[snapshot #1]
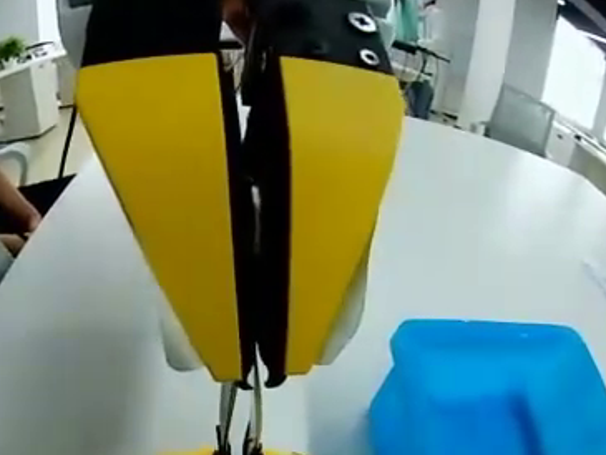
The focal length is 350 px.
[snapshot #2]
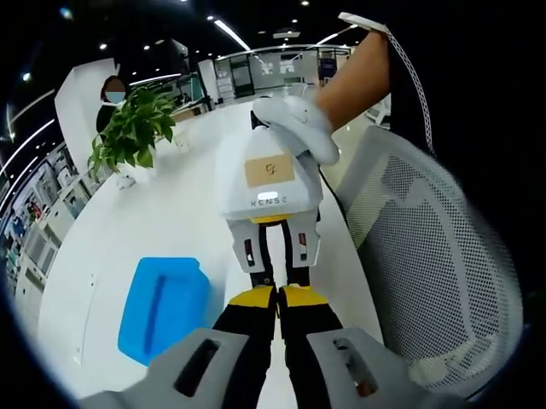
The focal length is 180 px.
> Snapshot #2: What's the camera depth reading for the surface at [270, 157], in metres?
Roughly 0.103 metres.
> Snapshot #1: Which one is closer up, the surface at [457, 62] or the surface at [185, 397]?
The surface at [185, 397], I think.
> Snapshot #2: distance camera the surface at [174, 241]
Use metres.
Somewhere near 0.318 metres.
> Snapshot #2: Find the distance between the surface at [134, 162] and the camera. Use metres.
Close to 0.435 metres.
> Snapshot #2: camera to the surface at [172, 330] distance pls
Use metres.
I'd estimate 0.182 metres.
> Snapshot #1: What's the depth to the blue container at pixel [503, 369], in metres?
About 0.148 metres.
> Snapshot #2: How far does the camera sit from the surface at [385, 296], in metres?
Depth: 0.215 metres.
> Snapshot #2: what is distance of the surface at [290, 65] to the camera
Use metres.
4.600 metres, roughly.
